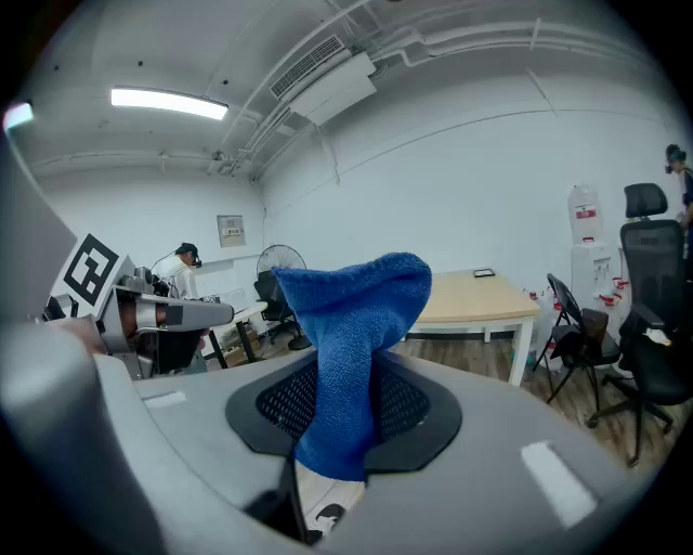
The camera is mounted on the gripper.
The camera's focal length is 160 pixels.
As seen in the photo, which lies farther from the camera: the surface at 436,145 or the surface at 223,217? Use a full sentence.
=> Out of the surface at 436,145 and the surface at 223,217, the one further from the camera is the surface at 223,217.
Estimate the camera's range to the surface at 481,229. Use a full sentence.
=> The z-distance from the camera to the surface at 481,229 is 1.23m.
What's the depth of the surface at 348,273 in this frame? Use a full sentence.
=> The surface at 348,273 sits 0.09m from the camera.
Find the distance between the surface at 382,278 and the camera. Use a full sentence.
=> The camera sees the surface at 382,278 at a depth of 0.10m.
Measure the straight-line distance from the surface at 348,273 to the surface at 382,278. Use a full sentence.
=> distance from the surface at 348,273 to the surface at 382,278 is roughly 0.02m
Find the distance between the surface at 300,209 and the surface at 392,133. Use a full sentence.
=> The surface at 300,209 and the surface at 392,133 are 1.66m apart.
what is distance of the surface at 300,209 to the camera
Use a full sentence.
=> In this image, the depth of the surface at 300,209 is roughly 2.42m.
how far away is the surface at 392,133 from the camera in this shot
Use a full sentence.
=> The photo places the surface at 392,133 at a depth of 1.44m.
